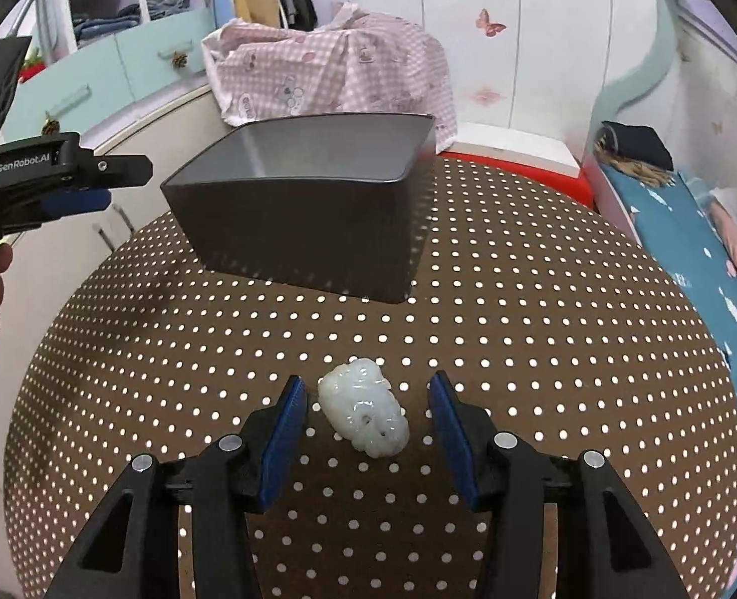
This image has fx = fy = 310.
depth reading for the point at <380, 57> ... 60.9 centimetres
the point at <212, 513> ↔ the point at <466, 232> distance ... 19.3 centimetres
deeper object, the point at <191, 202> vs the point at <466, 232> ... The point at <466, 232>
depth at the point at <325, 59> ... 53.8 centimetres
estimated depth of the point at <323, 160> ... 12.6 centimetres
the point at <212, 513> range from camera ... 4.8 centimetres
